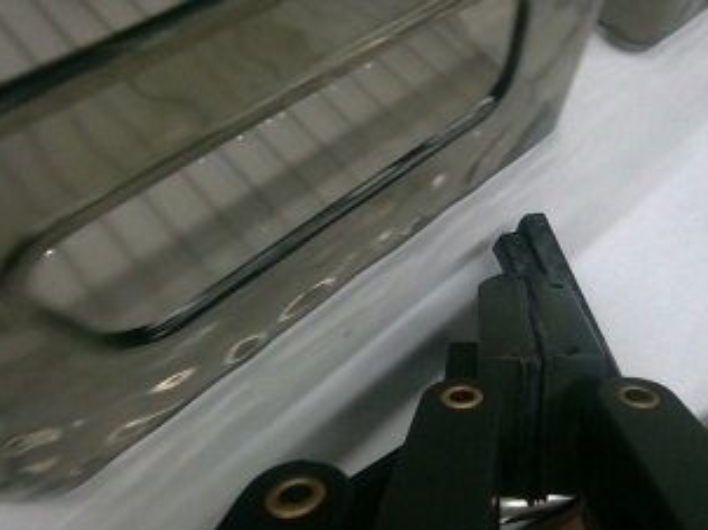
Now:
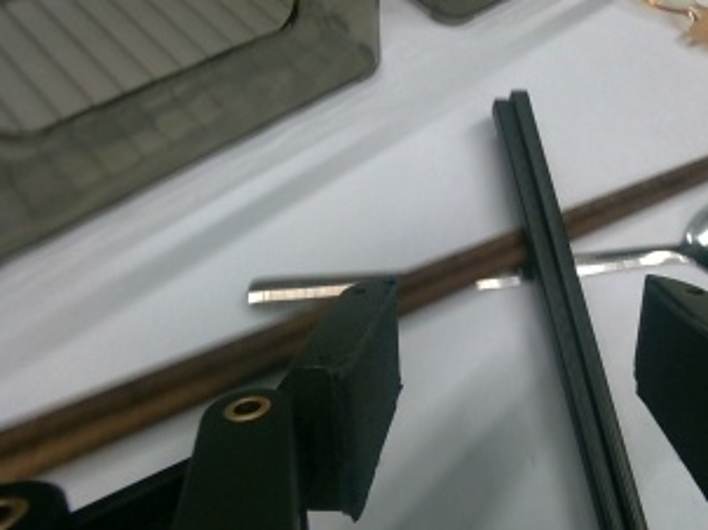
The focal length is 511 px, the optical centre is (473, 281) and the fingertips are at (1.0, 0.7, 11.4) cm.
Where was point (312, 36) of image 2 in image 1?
[512, 113]
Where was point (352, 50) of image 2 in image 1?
[538, 115]
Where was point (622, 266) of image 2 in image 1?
out of view
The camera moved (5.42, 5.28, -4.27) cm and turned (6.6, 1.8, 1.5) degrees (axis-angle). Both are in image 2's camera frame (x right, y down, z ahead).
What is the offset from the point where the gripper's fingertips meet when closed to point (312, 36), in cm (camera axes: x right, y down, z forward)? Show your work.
In image 1: (512, 113)
Lens distortion: small
With the camera's turn undone = (512, 113) rotated by (-6.6, -1.8, -1.5) degrees = (491, 176)
Parallax in x = 491 - 312 = 179 px
Pixels from centre = 491 - 473 = 18 px
Depth = (focal length * move right - pixels from centre * move ahead) / parallax = (511 * 5.42 - 18 * (-4.27)) / 179 = (2769.62 - (-76.86)) / 179 = 2846.48 / 179 = 15.9 cm
Right of the camera = (x - centre x) * depth / focal length = (312 - 473) * 15.9 / 511 = -5.0 cm
Down from the camera = (y - centre y) * depth / focal length = (36 - 281) * 15.9 / 511 = -7.6 cm
Offset = (right, down, depth) - fingertips = (-5.0, -7.6, 15.9) - (1.0, 0.7, 11.4) = (-6.0, -8.3, 4.5) cm
Is that point where the fingertips would close? no
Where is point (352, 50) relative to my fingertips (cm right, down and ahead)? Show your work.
In image 1: (538, 115)
Lens distortion: small
With the camera's turn undone = (538, 115) rotated by (-6.6, -1.8, -1.5) degrees = (517, 177)
Parallax in x = 517 - 352 = 165 px
Pixels from centre = 517 - 473 = 44 px
Depth = (focal length * move right - pixels from centre * move ahead) / parallax = (511 * 5.42 - 44 * (-4.27)) / 165 = (2769.62 - (-187.88)) / 165 = 2957.5 / 165 = 17.9 cm
Right of the camera = (x - centre x) * depth / focal length = (352 - 473) * 17.9 / 511 = -4.2 cm
Down from the camera = (y - centre y) * depth / focal length = (50 - 281) * 17.9 / 511 = -8.1 cm
Offset = (right, down, depth) - fingertips = (-4.2, -8.1, 17.9) - (1.0, 0.7, 11.4) = (-5.2, -8.8, 6.5) cm
Is that point where the fingertips would close? no
